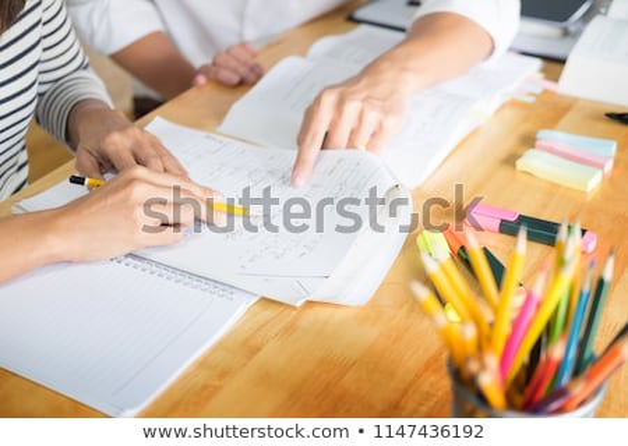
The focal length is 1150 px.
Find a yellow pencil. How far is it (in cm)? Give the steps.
Location: (208, 202)
Endpoints: (69, 179), (251, 213)
Apparent size = √((251 - 69)² + (213 - 179)²) = 185 px
Actual size ≈ 17.0 cm
Depth = focal length · actual size / apparent size = 1150 · 17.0 / 185 = 105.7 cm
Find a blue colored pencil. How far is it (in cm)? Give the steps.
Location: (595, 315)
Endpoints: (578, 374), (611, 248)
Apparent size = √((611 - 578)² + (374 - 248)²) = 130 px
Actual size ≈ 8.6 cm
Depth = focal length · actual size / apparent size = 1150 · 8.6 / 130 = 76.1 cm
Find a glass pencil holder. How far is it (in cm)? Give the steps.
Location: (484, 410)
Endpoints: (452, 399), (595, 410)
Apparent size = √((595 - 452)² + (410 - 399)²) = 143 px
Actual size ≈ 9.3 cm
Depth = focal length · actual size / apparent size = 1150 · 9.3 / 143 = 74.8 cm
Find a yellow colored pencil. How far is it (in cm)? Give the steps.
Location: (508, 294)
Endpoints: (496, 354), (524, 226)
Apparent size = √((524 - 496)² + (354 - 226)²) = 131 px
Actual size ≈ 8.5 cm
Depth = focal length · actual size / apparent size = 1150 · 8.5 / 131 = 74.6 cm
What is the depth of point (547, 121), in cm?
127.2
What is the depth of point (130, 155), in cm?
113.0
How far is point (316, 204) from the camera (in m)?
1.07
